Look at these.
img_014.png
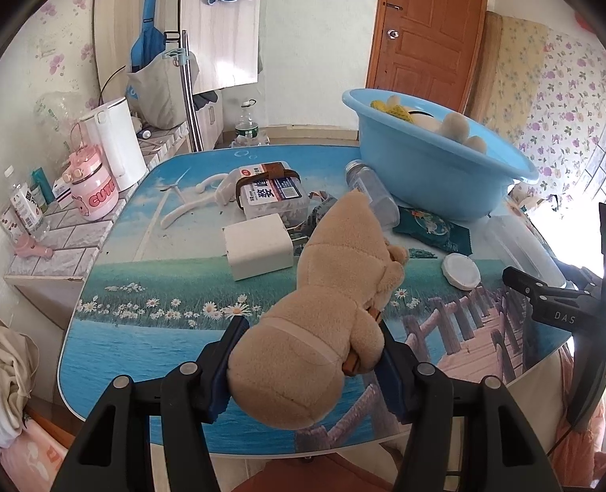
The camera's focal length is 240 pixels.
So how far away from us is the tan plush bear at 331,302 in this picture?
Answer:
9.0 cm
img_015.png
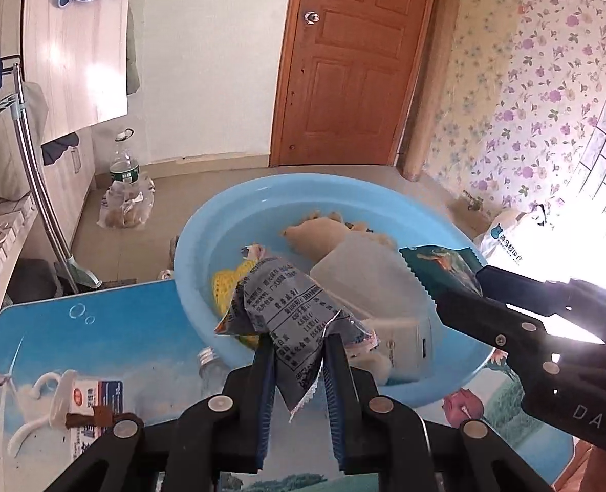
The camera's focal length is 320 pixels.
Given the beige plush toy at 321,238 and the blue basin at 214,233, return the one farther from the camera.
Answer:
The beige plush toy
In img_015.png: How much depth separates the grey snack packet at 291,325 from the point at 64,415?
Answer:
4.3 cm
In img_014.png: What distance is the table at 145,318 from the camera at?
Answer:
14.3 cm
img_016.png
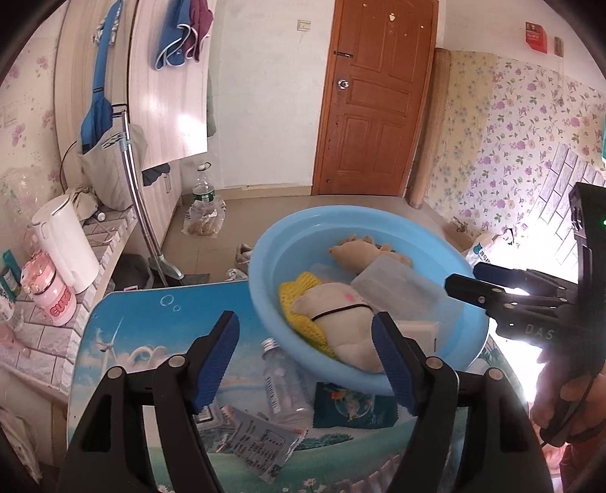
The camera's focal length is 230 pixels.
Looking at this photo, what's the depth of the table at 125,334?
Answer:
21.9 cm
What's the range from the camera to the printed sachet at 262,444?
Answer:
14.0 cm
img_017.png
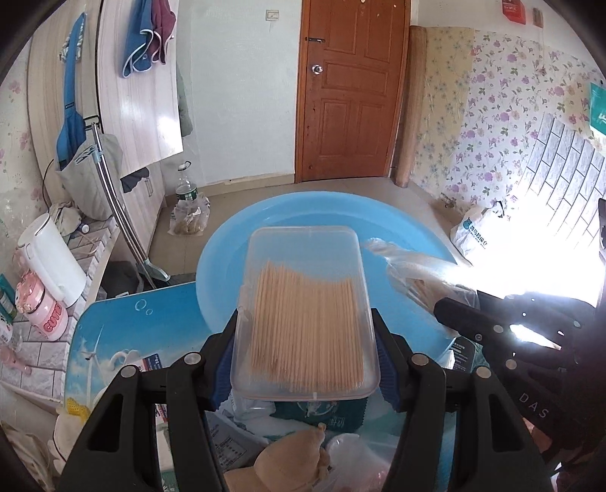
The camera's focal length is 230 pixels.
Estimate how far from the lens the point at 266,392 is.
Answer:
8.1 cm
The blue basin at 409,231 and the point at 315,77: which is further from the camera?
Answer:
The point at 315,77
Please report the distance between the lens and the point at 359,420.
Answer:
17.2 cm
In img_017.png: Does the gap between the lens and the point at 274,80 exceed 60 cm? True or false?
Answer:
True
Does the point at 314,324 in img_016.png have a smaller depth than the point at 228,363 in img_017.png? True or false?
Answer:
False
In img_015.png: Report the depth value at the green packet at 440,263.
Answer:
15.6 cm
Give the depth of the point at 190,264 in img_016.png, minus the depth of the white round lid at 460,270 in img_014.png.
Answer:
91.0 cm
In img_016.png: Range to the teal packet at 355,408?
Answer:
18.2 cm
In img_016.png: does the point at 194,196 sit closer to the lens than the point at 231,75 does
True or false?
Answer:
False
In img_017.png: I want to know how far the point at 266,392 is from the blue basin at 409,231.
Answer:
25.0 cm
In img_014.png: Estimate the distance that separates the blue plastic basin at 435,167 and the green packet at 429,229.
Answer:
5.8 cm
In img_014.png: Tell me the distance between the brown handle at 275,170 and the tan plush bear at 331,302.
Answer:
15.4 cm
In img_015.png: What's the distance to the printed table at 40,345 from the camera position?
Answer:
21.4 cm
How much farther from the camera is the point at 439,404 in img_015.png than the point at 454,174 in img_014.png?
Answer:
5.5 cm
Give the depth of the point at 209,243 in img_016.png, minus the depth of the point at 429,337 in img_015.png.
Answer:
104.2 cm
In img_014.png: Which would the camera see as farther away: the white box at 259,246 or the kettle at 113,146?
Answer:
The kettle
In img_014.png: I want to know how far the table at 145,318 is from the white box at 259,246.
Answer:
9.9 cm
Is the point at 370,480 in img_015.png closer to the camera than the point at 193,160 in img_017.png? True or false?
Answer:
True
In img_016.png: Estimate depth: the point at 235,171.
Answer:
151.8 cm
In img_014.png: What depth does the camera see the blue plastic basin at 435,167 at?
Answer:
18.3 cm
